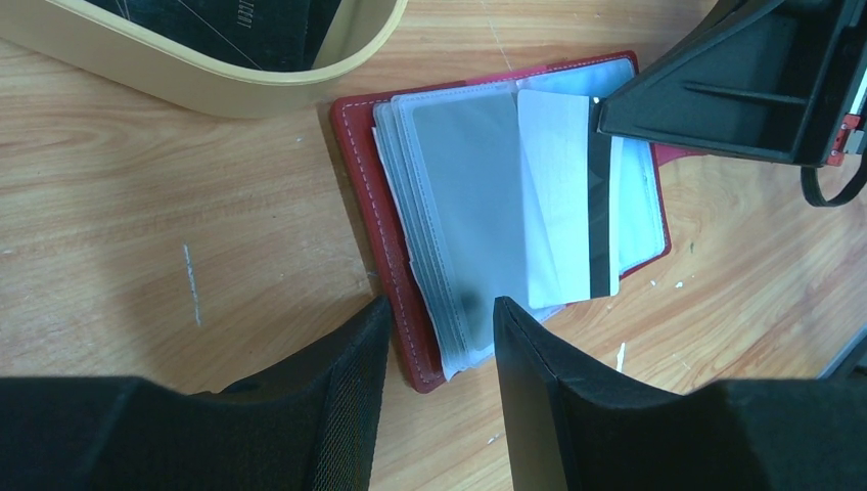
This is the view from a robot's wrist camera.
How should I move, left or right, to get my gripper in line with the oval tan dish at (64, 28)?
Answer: left
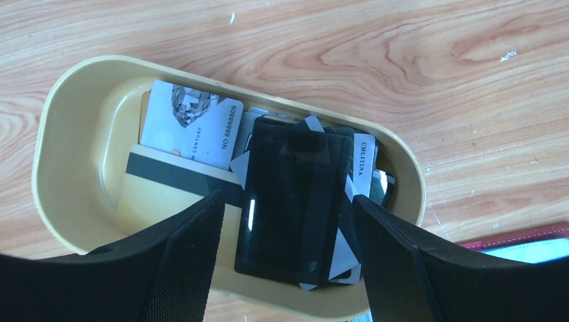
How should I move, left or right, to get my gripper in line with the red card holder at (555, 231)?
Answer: right
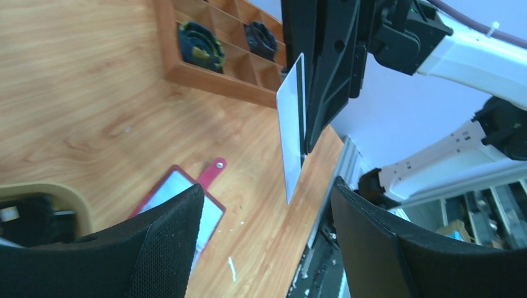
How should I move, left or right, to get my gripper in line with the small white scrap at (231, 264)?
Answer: left
